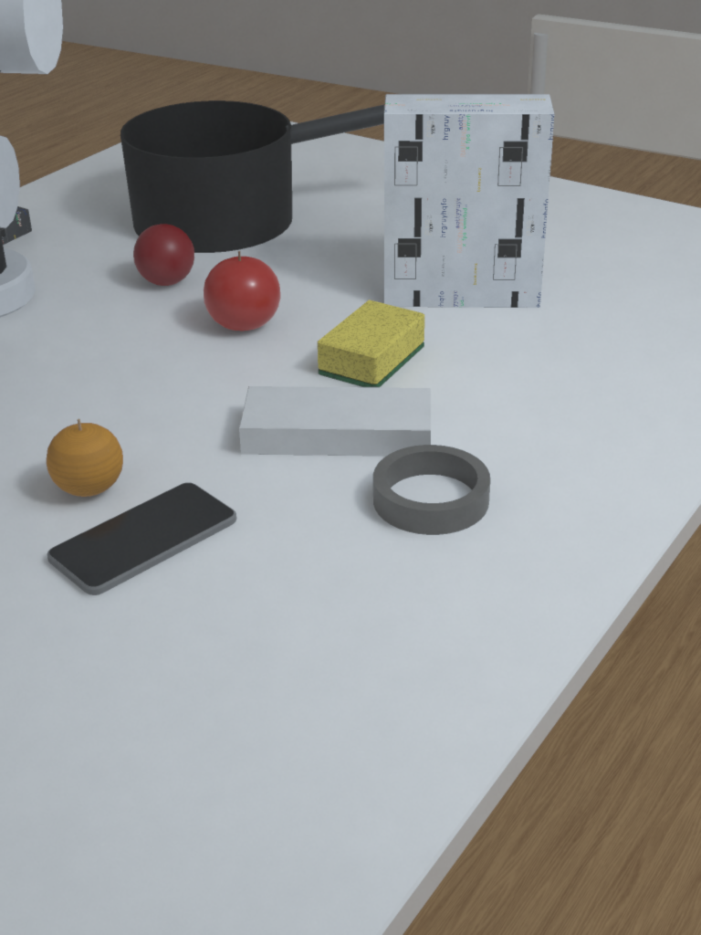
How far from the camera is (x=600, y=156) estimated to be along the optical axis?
4163mm

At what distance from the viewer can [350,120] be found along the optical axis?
59.48 inches

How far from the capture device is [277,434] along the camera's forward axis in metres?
1.131

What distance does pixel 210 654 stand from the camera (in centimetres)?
92.8

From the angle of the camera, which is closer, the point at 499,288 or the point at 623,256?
the point at 499,288

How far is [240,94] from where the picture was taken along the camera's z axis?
474.5 cm

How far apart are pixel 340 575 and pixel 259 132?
2.578ft

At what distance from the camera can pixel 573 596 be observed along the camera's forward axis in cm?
97.6

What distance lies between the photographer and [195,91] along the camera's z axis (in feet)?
15.680

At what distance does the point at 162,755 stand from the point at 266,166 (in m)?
0.822

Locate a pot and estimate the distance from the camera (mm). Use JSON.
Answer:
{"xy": [225, 184], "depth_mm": 1457}

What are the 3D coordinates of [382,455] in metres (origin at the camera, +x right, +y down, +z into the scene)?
(0.029, -0.011, 1.138)

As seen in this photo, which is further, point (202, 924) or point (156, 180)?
point (156, 180)

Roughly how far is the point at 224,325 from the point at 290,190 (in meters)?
0.299

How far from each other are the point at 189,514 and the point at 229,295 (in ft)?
1.033

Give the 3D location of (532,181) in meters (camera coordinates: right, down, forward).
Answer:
(0.182, -0.286, 1.294)

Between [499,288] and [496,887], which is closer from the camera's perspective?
[499,288]

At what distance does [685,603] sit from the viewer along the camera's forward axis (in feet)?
7.598
